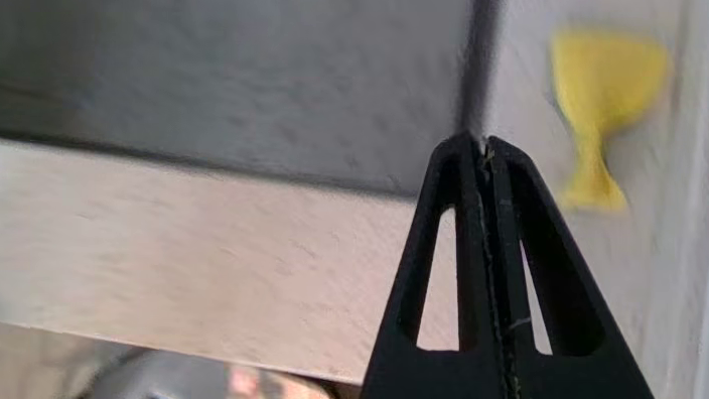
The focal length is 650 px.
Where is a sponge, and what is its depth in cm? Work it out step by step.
Position in the image: (604, 91)
Edge pixels: (610, 28), (610, 211)
Size in the image = 211 − 28 = 183 px
Real size ≈ 10.4 cm
Distance = focal length × real size ÷ size in the image = 650 × 10.4 ÷ 183 = 36.9 cm
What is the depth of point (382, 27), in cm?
60.8
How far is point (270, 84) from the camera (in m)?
0.610
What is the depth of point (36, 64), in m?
0.611
